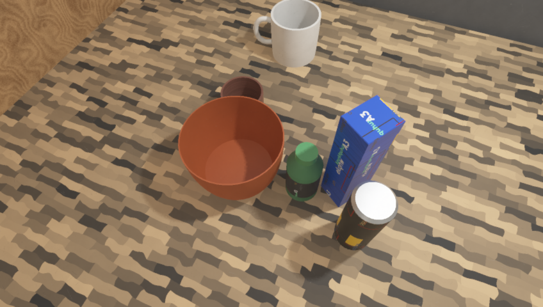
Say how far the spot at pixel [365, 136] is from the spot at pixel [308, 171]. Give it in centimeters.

11.1 centimetres

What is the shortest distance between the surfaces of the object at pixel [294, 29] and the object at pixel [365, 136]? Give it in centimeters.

24.6 centimetres

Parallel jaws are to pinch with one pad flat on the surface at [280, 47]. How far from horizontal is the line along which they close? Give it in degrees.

1°

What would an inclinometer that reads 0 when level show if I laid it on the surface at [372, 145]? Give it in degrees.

89°

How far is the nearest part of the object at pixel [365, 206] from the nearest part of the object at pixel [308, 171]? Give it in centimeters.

5.2 centimetres

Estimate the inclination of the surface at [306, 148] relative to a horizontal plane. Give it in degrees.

0°

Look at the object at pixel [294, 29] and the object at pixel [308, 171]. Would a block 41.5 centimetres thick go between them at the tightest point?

no

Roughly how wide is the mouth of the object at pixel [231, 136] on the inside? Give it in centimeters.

14.7 centimetres

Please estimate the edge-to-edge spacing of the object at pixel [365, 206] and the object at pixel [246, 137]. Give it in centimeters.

10.6 centimetres

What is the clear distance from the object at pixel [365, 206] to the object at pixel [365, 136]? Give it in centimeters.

1.6 centimetres

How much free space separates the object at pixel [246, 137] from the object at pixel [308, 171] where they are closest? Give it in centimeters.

0.8 centimetres

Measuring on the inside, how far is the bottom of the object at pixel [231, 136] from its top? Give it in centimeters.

9.5 centimetres

